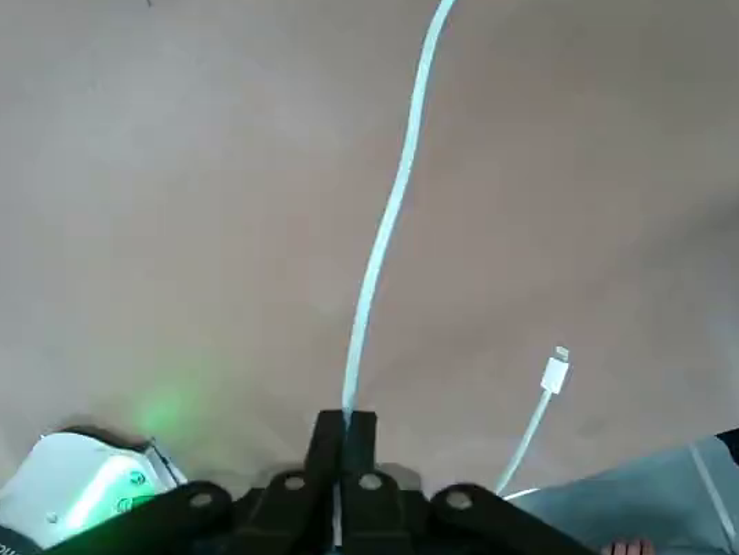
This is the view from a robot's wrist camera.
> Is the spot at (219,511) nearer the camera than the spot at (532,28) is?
yes
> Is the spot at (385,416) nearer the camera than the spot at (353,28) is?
no
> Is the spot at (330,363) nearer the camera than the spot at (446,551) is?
no
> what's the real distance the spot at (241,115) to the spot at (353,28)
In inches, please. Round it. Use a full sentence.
The straight-line distance between the spot at (241,115) and the spot at (353,28) is 4 in.
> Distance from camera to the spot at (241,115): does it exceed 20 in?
no
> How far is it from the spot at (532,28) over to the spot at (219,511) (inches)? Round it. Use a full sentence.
From the spot at (532,28) to the spot at (219,511) it is 13 in.
